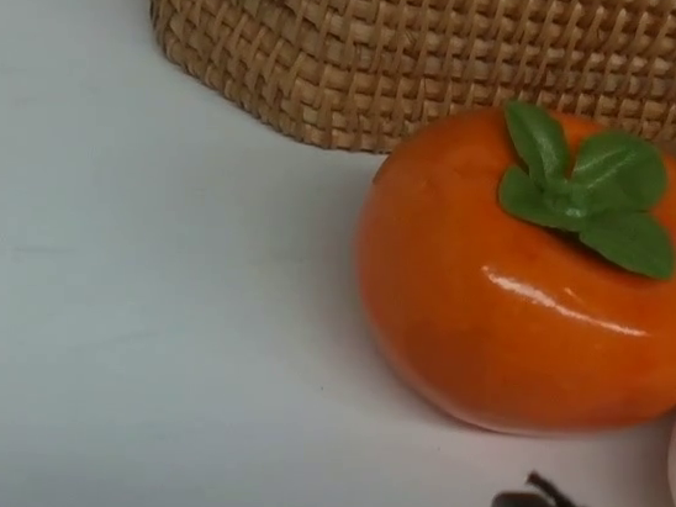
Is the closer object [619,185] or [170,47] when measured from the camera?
[619,185]

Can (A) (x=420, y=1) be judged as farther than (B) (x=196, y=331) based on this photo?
Yes

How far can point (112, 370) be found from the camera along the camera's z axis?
0.814 ft

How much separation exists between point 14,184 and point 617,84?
17.4 cm

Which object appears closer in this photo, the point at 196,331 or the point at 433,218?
the point at 433,218

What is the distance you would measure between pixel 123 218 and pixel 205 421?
6.6 centimetres

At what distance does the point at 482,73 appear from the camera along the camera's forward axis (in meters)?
0.32

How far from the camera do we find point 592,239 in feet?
0.74

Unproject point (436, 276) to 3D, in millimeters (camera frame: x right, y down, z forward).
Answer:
(19, 5, 226)

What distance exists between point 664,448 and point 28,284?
6.25 inches

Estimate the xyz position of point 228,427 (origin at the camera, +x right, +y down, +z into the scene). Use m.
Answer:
(-0.024, 0.039, 0.246)

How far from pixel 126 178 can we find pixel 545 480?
132 millimetres

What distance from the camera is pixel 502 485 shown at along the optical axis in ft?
0.84

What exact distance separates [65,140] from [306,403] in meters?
0.10

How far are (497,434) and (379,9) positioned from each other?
0.377 ft

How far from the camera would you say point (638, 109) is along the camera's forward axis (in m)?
0.34

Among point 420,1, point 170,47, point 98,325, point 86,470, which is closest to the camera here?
point 86,470

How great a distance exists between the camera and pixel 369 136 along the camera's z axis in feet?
1.08

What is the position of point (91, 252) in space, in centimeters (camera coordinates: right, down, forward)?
(-6.1, 0.0, 27.3)

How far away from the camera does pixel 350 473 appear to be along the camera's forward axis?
24.7cm

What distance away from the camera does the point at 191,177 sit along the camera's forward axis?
305 millimetres

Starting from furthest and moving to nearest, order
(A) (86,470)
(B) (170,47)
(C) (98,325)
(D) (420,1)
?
(B) (170,47) > (D) (420,1) > (C) (98,325) > (A) (86,470)

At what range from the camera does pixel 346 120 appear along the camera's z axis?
1.062ft
